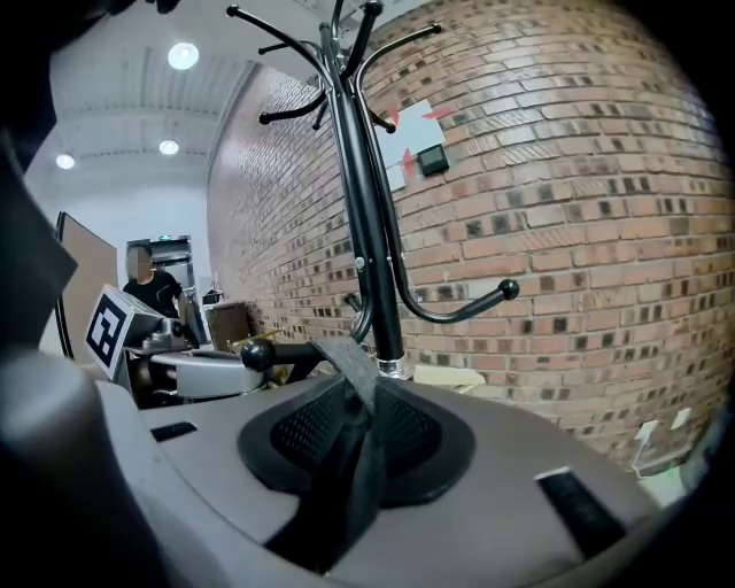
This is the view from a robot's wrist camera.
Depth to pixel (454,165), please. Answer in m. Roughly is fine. 0.41m
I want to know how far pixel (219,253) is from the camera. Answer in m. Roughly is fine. 2.56m
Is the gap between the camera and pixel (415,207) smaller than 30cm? no
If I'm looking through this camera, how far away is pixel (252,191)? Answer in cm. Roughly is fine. 129cm
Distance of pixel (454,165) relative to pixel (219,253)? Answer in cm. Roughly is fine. 363cm
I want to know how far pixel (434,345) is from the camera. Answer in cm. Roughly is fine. 56cm
